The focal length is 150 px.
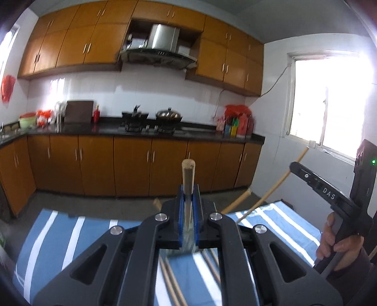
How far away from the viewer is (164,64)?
1.582m

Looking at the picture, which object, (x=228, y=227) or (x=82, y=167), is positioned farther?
(x=82, y=167)

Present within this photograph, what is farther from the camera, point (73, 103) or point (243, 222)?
point (73, 103)

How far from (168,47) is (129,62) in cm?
53.5

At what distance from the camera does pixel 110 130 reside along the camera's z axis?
1.299 m

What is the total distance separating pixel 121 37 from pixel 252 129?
2.208 meters

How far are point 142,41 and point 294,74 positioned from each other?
2.175 metres

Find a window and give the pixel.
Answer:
(330, 99)

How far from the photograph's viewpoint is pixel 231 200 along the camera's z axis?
1.765m

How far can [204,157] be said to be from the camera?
165.7 cm

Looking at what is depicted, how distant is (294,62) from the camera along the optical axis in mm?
1324

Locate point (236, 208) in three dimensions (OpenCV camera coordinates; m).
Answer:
(0.599, 0.674, 1.614)

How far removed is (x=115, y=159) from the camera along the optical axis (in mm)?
1299

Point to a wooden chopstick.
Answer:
[187, 174]

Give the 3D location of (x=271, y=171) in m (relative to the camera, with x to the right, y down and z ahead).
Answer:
(1.173, 0.245, 1.771)

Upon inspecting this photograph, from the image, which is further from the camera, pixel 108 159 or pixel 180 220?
pixel 108 159

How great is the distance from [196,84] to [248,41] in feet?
3.757

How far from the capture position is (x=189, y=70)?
5.629ft

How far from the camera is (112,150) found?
1262 mm
